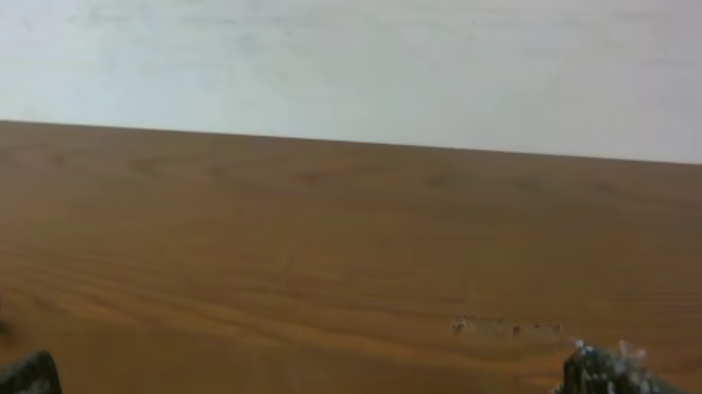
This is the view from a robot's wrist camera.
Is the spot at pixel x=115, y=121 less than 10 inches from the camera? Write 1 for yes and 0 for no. 0
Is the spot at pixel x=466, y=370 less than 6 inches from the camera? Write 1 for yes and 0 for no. 0
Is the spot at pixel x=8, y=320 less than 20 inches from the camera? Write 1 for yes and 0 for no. 1
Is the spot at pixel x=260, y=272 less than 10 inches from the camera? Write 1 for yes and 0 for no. 0
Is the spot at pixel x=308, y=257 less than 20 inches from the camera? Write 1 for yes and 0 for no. 1
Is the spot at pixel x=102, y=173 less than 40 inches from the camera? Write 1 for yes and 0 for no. 1
